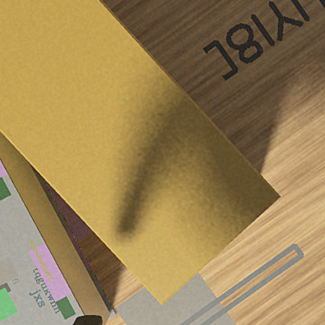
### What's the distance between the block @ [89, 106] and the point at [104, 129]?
Estimated: 9 millimeters.

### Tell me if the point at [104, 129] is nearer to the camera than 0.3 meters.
Yes

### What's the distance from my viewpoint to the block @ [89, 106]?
Its depth is about 154 millimeters.

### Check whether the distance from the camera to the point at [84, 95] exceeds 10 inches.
No

